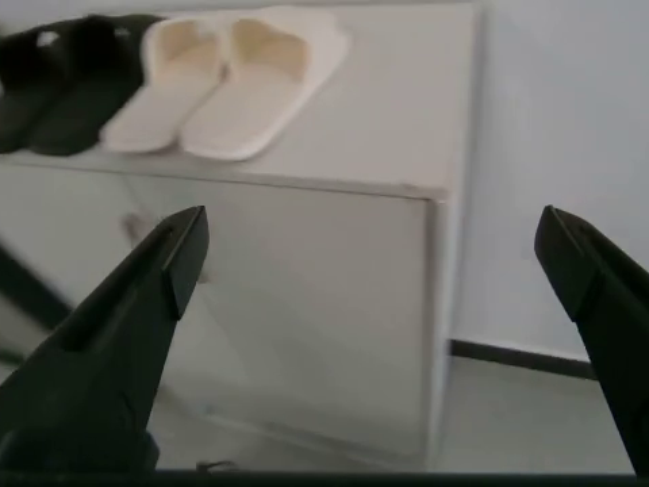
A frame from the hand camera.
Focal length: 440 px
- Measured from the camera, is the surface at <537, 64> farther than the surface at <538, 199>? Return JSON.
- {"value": false}
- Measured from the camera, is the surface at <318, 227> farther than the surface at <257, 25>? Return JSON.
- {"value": false}
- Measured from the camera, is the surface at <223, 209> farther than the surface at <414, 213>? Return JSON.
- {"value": true}
